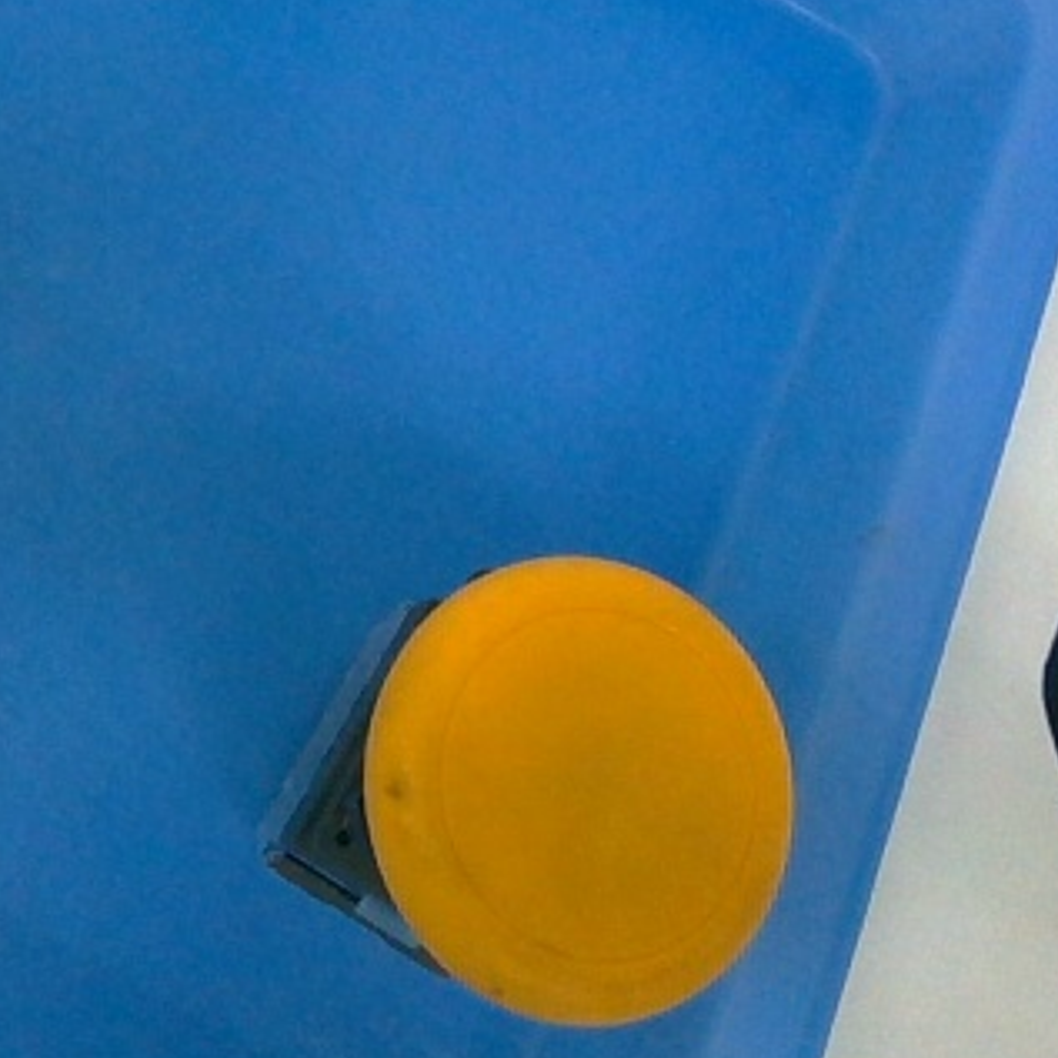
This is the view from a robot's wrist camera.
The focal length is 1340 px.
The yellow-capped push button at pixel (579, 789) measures 4 cm across.
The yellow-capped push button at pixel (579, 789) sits 11 cm from the camera.
